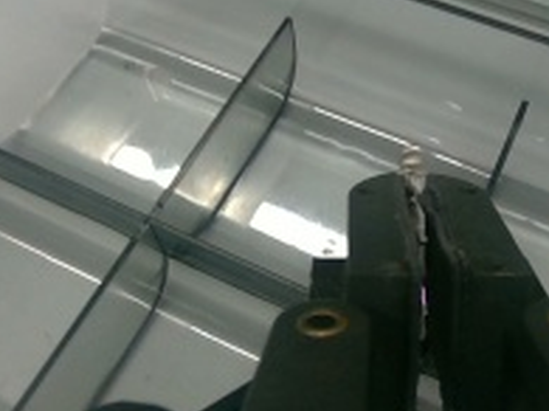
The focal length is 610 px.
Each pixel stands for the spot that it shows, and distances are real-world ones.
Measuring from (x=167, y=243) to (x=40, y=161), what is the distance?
0.051 metres

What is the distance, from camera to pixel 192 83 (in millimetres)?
172

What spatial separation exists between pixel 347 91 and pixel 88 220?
0.073 m

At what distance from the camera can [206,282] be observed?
0.471ft

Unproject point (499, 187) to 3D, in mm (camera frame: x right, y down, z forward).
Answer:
(56, -4, 145)

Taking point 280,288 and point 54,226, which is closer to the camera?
point 280,288

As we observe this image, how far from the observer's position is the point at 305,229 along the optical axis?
146 mm

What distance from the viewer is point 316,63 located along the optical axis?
16.7cm

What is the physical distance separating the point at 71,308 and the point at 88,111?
55 mm

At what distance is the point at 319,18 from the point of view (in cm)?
15.3

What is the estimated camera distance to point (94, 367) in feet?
0.426

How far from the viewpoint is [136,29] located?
0.182 metres

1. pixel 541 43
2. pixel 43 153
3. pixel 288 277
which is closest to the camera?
pixel 541 43

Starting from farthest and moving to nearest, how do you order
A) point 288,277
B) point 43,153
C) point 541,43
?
1. point 43,153
2. point 288,277
3. point 541,43

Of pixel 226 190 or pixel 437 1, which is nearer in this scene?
pixel 437 1

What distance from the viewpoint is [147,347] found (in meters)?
0.139

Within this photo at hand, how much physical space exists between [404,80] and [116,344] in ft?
0.312

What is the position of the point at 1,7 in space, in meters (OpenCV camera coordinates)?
(-0.062, -0.046, 0.150)

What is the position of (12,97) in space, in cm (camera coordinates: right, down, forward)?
(-6.6, -2.8, 16.5)

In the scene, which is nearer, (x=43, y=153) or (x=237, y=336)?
(x=237, y=336)

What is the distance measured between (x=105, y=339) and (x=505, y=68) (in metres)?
0.107

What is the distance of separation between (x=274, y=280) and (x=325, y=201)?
2.6 cm

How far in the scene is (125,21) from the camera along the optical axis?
7.17 inches
